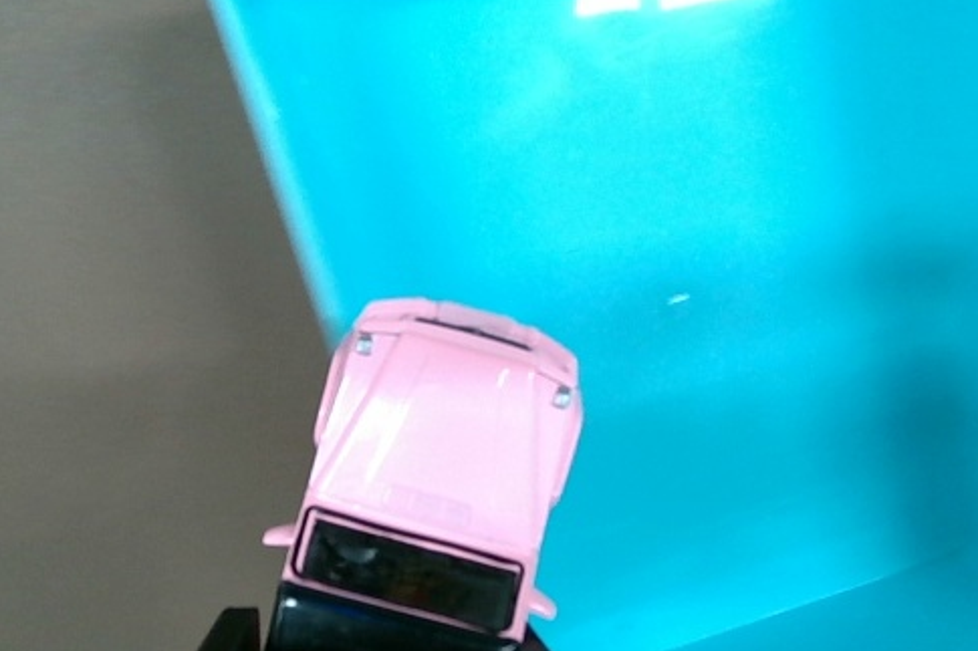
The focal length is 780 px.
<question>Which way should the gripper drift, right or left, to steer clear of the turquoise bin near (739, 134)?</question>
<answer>left</answer>
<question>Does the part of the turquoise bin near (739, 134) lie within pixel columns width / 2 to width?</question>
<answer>yes</answer>
